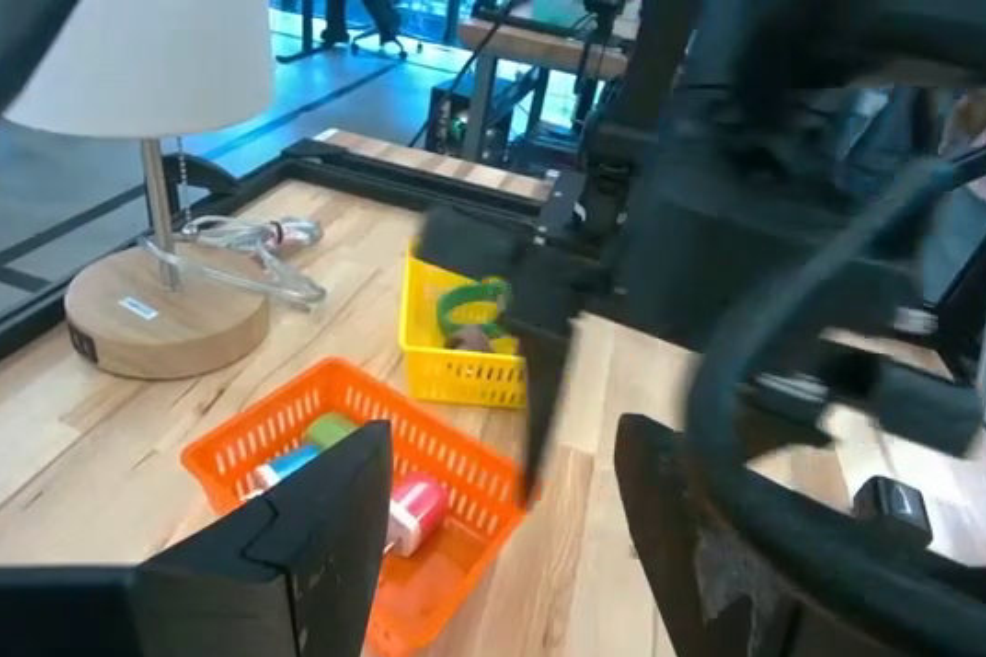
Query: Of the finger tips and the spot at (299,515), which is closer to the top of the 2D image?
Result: the finger tips
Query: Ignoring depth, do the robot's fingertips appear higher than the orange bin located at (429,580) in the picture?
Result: yes
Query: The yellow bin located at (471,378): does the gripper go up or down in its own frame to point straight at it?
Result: down
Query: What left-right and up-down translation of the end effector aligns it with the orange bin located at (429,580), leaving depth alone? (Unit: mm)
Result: 25 mm to the left, 175 mm down
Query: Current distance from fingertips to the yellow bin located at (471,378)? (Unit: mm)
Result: approximately 304 mm
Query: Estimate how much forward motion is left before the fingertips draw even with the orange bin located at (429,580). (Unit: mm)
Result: approximately 157 mm
